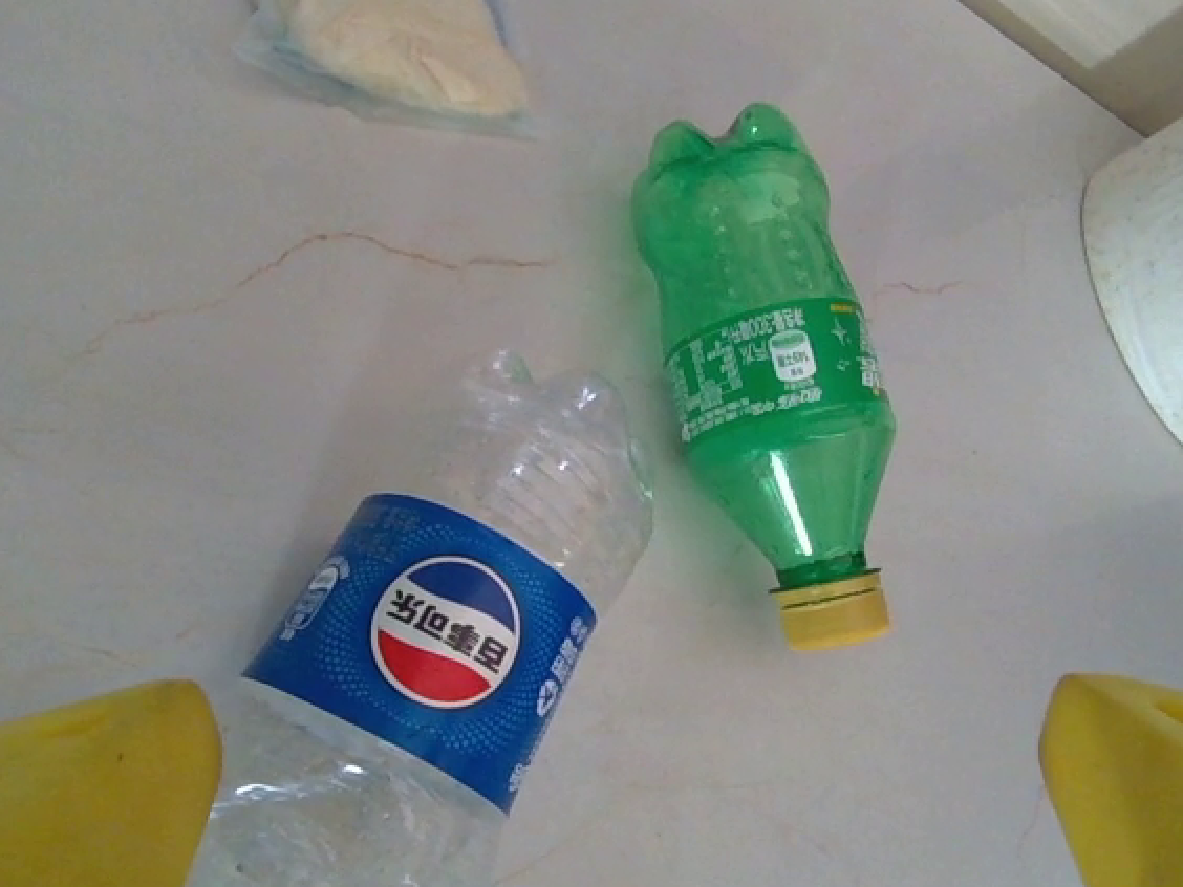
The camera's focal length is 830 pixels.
For a vector drawn from the yellow cap at pixel column 831, row 613 to the cream packet at pixel column 384, row 7 in image coordinates, does its horizontal component point right or left?
A. left
B. right

A

To move the cream packet at pixel column 384, row 7 to the centre of the picture, should it be slid right or left?
A. right
B. left

A

Of the left or right border of the picture, which does the yellow cap at pixel column 831, row 613 sit away from?
A. left
B. right

A

